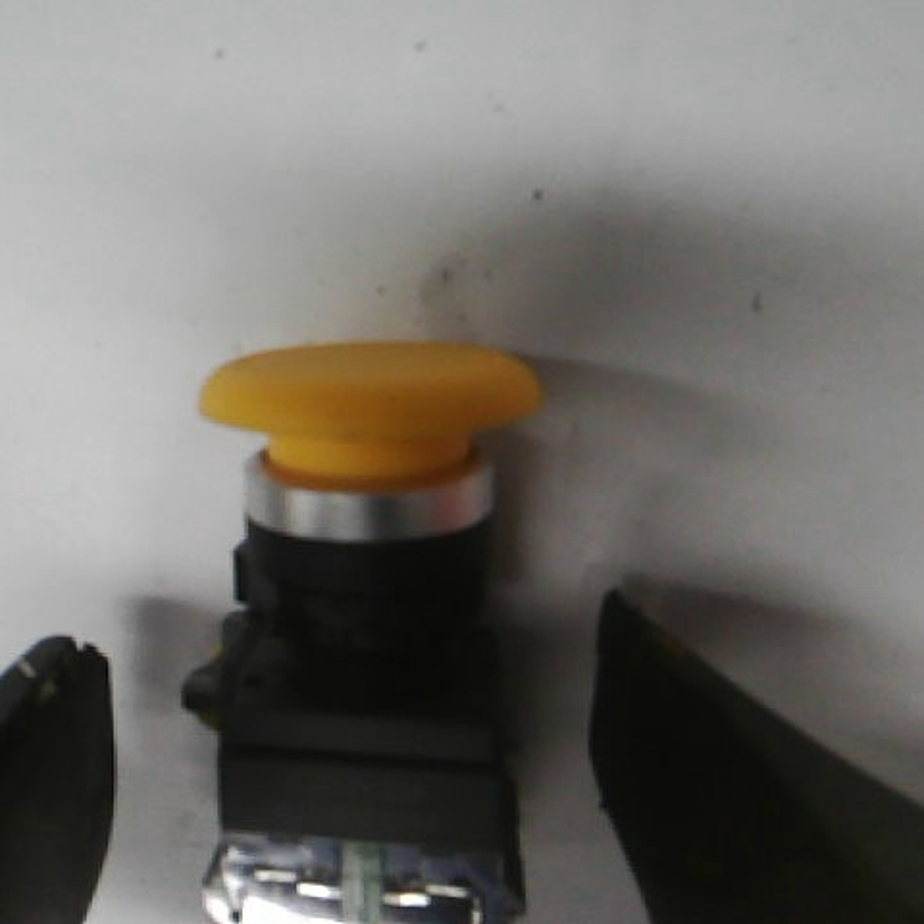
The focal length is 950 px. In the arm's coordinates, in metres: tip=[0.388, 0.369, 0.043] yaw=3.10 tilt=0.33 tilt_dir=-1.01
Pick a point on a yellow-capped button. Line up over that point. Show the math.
Yellow-capped button: pixel (385, 412)
Spot straight below the gripper: (351, 700)
Gap right in the image ~ 0.007 m
Gap up in the image ~ 0.036 m
Image right, in the arm's axes = (cos(yaw), sin(yaw)) = (cos(3.10), sin(3.10)) = (-0.999, 0.042)
Image up, in the arm's axes = (-sin(yaw), cos(yaw)) = (-0.042, -0.999)
Move = gap right * image right + gap up * image up = 0.007 * (-0.999, 0.042) + 0.036 * (-0.042, -0.999) = (-0.009, -0.036) m
Target = tip + move = (0.388, 0.369) + (-0.009, -0.036) = (0.379, 0.333) m
Length of the move = sqrt((-0.009)**2 + (-0.036)**2) = 0.037 m
Lined up before moving (within 0.02 m)? 0.037 >= 0.02, so no
